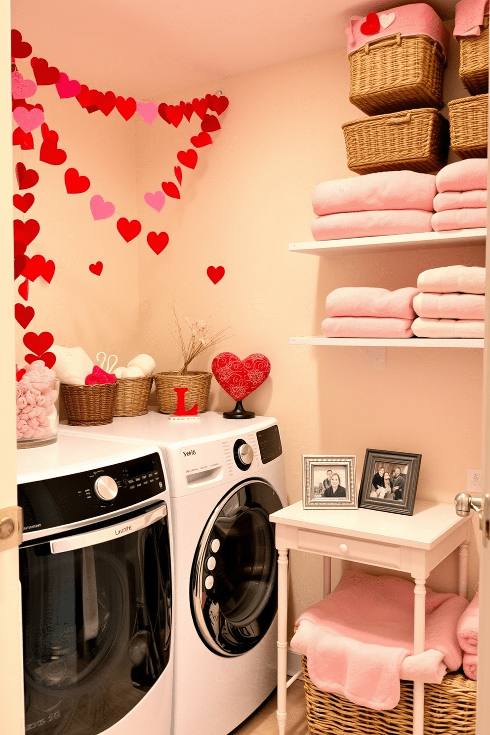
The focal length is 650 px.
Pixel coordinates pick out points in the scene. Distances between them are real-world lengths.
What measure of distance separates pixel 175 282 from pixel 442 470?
1.42 metres

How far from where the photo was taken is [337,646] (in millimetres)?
1947

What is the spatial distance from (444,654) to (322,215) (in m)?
1.40

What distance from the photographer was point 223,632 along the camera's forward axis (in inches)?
84.9

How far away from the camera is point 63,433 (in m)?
2.26

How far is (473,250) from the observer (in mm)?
2158

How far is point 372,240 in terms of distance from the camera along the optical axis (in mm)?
2049

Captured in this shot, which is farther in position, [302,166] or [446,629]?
[302,166]

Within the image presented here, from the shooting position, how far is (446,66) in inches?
86.0

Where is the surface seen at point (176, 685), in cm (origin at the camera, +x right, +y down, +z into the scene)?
(-21, 98, 199)

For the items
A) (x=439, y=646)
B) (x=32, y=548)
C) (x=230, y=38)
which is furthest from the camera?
(x=230, y=38)

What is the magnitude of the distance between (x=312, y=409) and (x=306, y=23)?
1.38m

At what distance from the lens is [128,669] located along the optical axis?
179cm

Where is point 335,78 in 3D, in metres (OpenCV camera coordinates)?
(0.34, -1.09, 2.44)

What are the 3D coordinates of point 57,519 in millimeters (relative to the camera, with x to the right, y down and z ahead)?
(-460, 373, 1587)

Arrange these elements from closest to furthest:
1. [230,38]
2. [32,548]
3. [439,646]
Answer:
[32,548] < [439,646] < [230,38]

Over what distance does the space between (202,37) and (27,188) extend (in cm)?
82

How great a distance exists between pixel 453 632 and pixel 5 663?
1.39 metres

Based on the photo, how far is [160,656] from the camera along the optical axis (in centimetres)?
191

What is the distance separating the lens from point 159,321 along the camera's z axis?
2992 mm

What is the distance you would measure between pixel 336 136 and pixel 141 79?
0.88 meters

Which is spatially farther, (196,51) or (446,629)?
(196,51)

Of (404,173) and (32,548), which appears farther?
(404,173)
